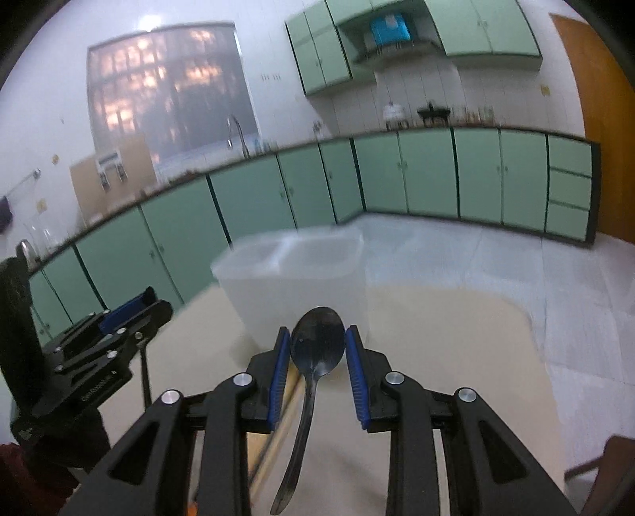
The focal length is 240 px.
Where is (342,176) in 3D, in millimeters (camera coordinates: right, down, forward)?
(219, -822, 2010)

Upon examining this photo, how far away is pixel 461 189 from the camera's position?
1.534 metres

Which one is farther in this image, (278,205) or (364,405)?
(278,205)

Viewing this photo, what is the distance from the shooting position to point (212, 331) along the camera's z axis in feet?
1.159

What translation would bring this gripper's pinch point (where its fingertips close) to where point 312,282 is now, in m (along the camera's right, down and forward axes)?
(-0.005, -0.027, 0.065)

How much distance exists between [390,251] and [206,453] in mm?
1586

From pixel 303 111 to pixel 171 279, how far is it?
82.78 inches

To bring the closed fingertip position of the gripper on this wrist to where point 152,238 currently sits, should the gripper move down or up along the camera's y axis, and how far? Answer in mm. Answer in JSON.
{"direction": "up", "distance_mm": 209}

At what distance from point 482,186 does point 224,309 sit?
1.810 m

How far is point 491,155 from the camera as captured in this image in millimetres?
1223

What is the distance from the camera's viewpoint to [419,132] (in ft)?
5.009

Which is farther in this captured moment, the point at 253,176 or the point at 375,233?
the point at 375,233

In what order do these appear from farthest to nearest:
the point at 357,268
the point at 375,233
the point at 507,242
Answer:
the point at 375,233 → the point at 507,242 → the point at 357,268

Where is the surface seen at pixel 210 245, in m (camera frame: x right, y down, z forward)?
(-0.639, -0.147, 1.348)

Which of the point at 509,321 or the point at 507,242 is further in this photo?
the point at 507,242

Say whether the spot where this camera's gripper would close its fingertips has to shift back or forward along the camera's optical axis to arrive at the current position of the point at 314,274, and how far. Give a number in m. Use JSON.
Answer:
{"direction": "forward", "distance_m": 0.064}

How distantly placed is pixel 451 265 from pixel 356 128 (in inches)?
80.12

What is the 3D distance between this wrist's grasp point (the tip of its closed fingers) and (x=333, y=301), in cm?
7.9

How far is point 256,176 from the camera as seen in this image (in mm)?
1438

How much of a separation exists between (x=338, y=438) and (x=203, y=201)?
1.383m

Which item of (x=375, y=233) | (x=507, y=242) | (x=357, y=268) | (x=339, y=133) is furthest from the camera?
(x=339, y=133)

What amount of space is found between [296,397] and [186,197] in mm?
1308

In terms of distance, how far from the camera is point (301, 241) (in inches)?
10.05

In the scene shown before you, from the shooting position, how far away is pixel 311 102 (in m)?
2.231

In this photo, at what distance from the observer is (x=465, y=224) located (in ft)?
5.401

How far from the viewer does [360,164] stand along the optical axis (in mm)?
2085

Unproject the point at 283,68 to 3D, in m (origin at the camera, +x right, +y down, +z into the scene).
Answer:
(-0.358, -2.095, 1.871)
